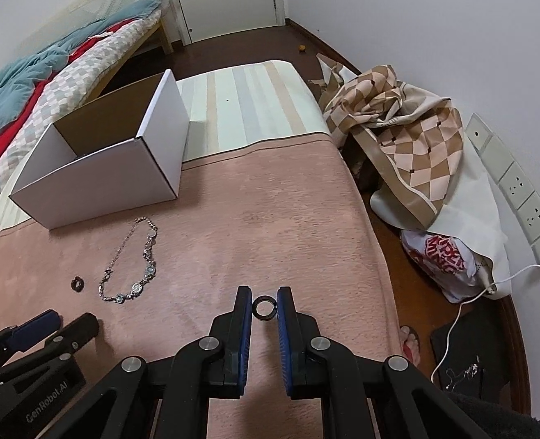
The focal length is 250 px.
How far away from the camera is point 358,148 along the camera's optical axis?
23.54 inches

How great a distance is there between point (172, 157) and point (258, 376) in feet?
0.590

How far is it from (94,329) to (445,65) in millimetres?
896

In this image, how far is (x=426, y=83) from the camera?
2.012ft

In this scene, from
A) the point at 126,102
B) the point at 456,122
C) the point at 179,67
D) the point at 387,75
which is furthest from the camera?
the point at 179,67

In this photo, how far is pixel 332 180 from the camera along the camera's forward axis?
19.8cm

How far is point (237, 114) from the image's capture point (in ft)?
0.855

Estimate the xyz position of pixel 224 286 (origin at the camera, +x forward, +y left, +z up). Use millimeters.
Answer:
(160, 30, -44)

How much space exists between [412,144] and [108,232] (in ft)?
2.128

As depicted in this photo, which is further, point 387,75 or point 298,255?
point 387,75

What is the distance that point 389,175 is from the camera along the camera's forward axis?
0.516 metres

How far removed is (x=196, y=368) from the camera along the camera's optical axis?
0.061m

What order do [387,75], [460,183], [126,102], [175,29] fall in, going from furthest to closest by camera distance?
[175,29] → [387,75] → [460,183] → [126,102]

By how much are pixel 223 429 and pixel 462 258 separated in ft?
1.669

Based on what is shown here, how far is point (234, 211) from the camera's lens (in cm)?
19.0

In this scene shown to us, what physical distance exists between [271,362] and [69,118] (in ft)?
1.082

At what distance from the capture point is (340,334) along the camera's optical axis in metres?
0.136

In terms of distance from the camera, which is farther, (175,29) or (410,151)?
(175,29)

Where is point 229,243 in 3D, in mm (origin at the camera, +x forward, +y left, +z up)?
(177, 28, -17)

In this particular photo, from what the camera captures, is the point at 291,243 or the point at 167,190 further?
the point at 167,190

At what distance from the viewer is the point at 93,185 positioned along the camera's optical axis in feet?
0.556

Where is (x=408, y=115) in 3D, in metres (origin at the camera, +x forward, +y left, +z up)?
(0.522, -0.345, 0.261)

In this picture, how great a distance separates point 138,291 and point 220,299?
6.4cm
